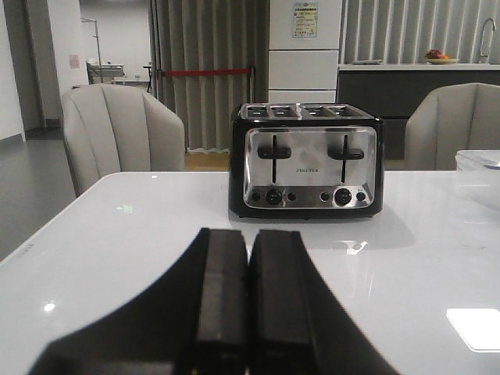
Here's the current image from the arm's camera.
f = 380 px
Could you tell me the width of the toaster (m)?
0.25

